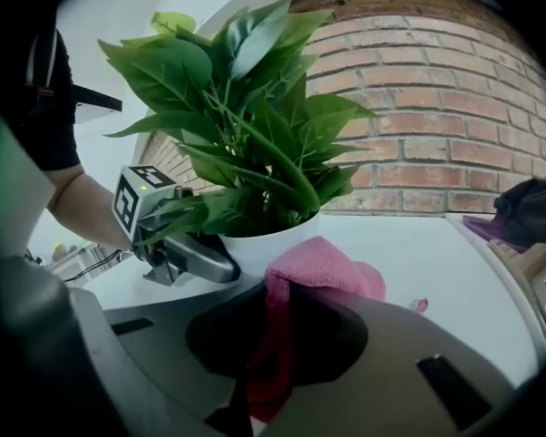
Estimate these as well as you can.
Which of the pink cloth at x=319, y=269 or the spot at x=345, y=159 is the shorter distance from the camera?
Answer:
The pink cloth at x=319, y=269 is closer to the camera.
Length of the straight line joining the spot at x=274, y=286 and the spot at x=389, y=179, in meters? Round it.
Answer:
0.34 m
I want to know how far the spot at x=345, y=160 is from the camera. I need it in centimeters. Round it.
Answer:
Approximately 29 cm.
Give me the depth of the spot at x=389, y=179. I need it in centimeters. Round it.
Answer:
The spot at x=389, y=179 sits about 25 cm away.
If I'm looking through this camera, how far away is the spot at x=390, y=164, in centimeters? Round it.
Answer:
24 cm.
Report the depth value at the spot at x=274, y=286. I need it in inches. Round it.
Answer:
It's 3 in away.
